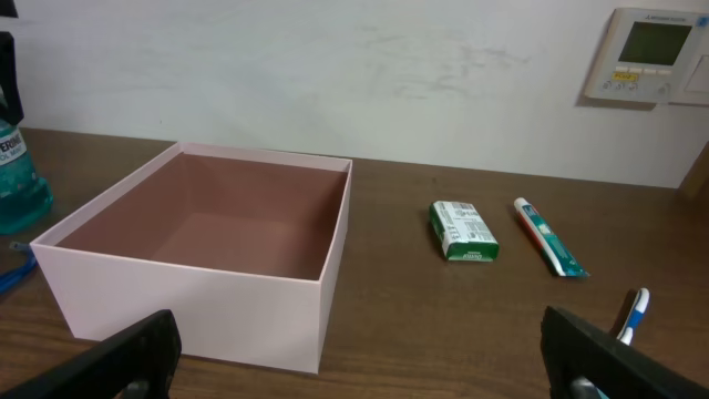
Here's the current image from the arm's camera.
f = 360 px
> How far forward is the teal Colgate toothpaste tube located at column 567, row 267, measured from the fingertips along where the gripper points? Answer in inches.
9.8 inches
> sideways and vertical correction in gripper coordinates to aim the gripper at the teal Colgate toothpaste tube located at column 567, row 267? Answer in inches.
9.2 inches to the right; 6.2 inches down
